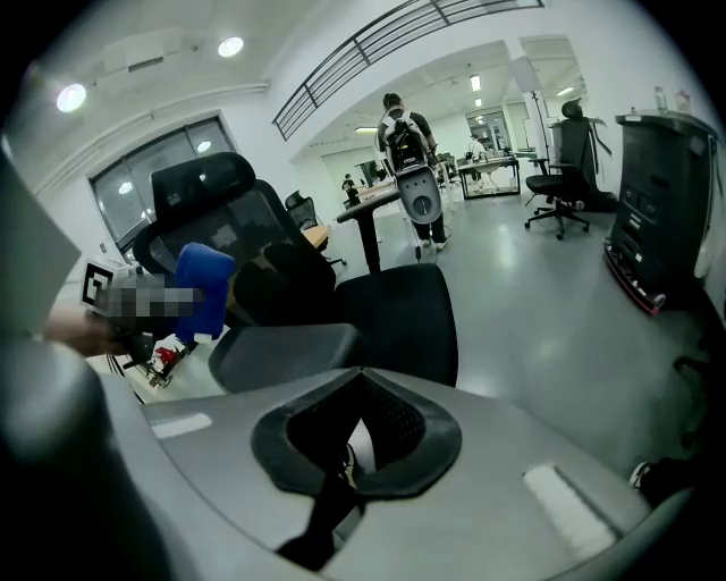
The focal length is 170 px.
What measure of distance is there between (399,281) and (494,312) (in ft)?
2.540

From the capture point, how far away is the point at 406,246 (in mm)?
2062

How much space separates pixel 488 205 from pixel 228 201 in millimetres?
2952

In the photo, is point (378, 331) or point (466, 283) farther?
point (466, 283)

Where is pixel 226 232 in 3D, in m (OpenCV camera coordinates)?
(-0.412, -0.152, 0.424)

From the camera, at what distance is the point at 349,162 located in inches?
219.94

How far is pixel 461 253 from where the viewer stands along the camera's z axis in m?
1.500

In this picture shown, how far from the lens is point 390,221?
3.208m

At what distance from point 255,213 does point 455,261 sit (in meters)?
1.534

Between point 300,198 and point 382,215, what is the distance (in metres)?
2.374

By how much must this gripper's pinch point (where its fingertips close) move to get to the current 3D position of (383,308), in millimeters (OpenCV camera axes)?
(74, 31, 450)

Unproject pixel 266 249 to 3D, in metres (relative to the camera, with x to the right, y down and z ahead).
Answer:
(-0.318, -0.109, 0.510)

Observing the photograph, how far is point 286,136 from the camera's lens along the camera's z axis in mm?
3598

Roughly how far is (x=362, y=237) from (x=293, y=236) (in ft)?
0.852

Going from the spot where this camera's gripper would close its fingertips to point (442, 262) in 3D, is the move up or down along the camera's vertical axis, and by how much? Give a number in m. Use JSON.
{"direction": "up", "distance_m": 0.238}

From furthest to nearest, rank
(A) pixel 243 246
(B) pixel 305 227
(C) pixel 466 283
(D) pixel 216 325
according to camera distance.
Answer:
(B) pixel 305 227 > (C) pixel 466 283 > (A) pixel 243 246 > (D) pixel 216 325

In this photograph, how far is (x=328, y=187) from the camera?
507.5 centimetres

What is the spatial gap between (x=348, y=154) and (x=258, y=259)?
6838mm

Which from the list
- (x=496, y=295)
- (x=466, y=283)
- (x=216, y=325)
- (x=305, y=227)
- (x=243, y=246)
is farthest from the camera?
(x=305, y=227)

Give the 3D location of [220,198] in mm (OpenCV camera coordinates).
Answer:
(-444, -263, 409)

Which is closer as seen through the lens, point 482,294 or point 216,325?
point 216,325

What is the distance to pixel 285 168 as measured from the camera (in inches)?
156.16

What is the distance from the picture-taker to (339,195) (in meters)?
5.446

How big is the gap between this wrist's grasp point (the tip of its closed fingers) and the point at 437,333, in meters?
0.394

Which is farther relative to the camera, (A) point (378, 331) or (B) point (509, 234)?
(B) point (509, 234)

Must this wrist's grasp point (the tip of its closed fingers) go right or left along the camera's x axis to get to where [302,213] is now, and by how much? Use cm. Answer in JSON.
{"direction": "left", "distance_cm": 80.2}

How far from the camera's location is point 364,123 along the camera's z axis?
365.0 centimetres
